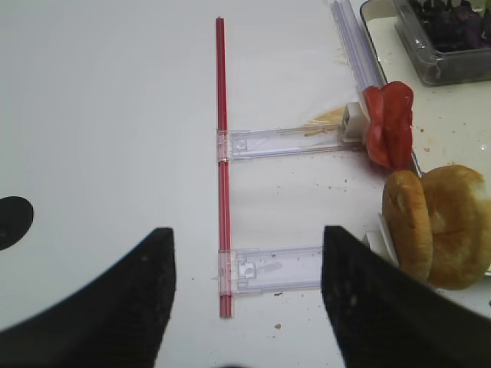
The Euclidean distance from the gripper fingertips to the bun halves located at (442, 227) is 21.2cm.
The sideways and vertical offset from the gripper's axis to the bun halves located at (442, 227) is 14.4cm to the right and 7.3cm down.
